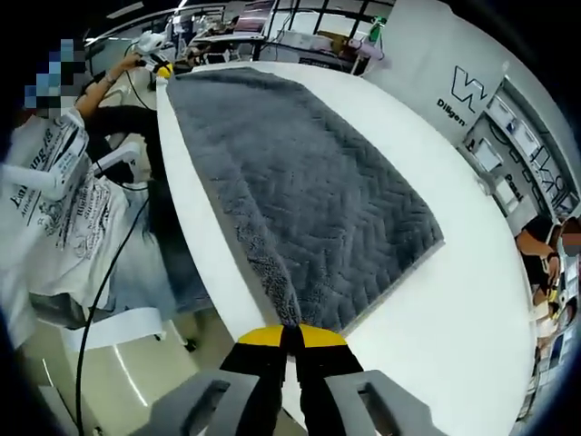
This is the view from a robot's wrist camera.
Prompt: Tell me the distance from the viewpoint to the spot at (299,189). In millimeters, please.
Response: 183

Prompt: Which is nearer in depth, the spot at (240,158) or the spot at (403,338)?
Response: spot at (403,338)

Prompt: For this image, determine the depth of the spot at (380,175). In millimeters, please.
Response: 208

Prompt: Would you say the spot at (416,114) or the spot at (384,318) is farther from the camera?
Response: spot at (416,114)

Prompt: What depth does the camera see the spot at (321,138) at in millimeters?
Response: 237

